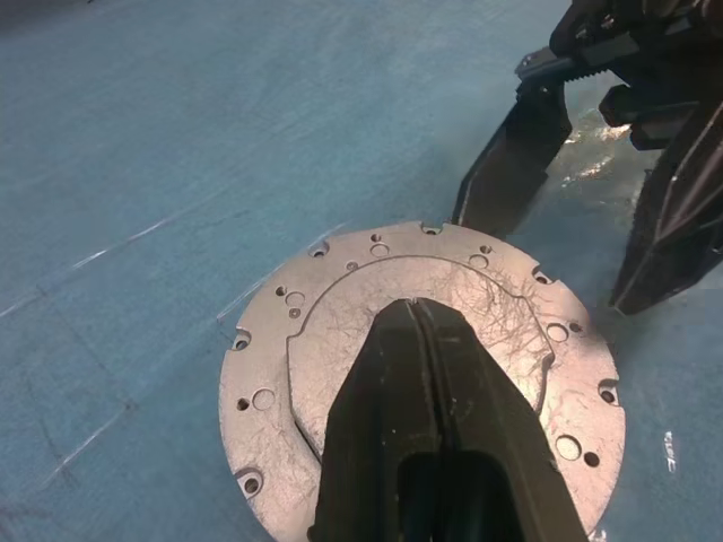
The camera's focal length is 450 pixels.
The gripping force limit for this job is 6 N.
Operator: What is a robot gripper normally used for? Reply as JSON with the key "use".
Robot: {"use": "grasping and holding objects"}
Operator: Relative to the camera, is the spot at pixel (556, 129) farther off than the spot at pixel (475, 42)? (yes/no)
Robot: no
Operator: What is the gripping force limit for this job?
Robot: The gripping force limit is 6 N.
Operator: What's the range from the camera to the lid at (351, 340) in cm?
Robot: 11.6
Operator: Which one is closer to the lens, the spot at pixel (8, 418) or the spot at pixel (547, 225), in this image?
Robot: spot at pixel (8, 418)
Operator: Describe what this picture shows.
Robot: A round, scratched silver metal plate with holes around its rim lies on a worn blue surface, with dark gripper fingers in front of it and more dark jaws at the upper right.
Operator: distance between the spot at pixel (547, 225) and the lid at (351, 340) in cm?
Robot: 10.9
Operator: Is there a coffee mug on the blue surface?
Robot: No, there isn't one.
